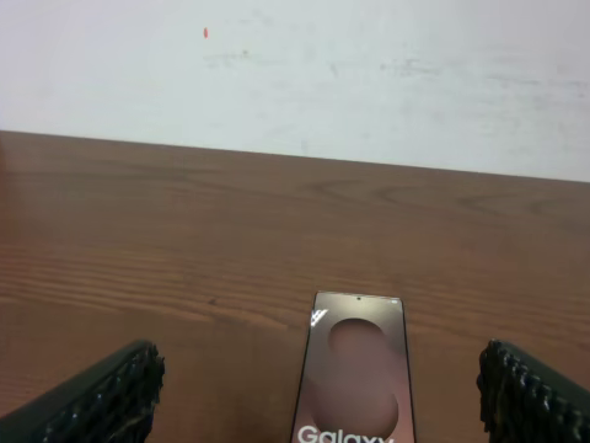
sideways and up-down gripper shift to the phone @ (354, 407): right by 0.8 in and down by 5.8 in
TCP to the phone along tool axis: 4.2 in
